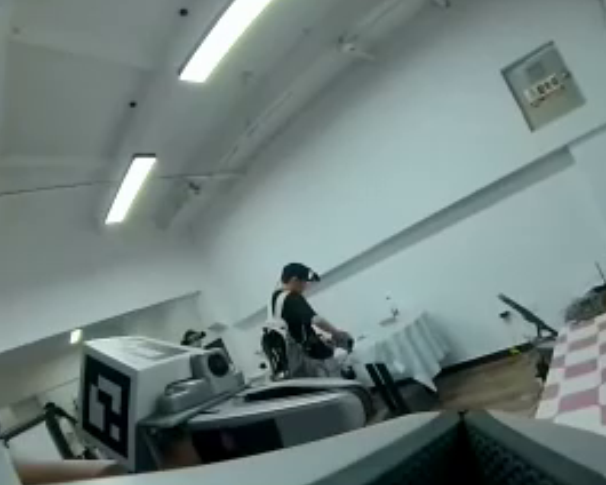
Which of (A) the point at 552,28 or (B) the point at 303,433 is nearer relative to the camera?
(B) the point at 303,433

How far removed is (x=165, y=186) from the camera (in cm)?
460.7

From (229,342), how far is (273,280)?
1526 mm

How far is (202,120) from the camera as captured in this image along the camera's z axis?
3634 millimetres

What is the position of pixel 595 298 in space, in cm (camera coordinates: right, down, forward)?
(191.3, 41.1, 173.4)

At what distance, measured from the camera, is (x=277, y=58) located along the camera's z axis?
3.085 meters

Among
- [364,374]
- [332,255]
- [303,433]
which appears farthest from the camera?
[332,255]

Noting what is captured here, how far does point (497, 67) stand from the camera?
2.164 metres

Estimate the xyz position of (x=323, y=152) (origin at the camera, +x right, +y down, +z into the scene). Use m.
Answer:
(0.173, -0.889, 3.489)

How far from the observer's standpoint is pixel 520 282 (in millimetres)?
2326

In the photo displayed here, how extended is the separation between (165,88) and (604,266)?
3876mm

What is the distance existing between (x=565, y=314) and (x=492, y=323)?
25.99 inches

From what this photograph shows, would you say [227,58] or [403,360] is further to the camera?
[227,58]

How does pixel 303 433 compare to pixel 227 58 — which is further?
pixel 227 58

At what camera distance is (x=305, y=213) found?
378.2 cm

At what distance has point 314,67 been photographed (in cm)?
297.5

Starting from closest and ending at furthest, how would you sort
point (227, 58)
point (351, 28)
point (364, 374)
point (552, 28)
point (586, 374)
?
point (586, 374) → point (552, 28) → point (351, 28) → point (227, 58) → point (364, 374)

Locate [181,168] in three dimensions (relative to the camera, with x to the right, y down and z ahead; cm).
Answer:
(-144.8, -84.4, 433.7)

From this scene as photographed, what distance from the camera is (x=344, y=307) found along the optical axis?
12.058 feet

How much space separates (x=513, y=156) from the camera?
2184mm

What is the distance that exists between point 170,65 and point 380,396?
339.0 cm

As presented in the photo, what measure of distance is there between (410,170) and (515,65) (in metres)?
1.229

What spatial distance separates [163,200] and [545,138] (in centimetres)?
457.2
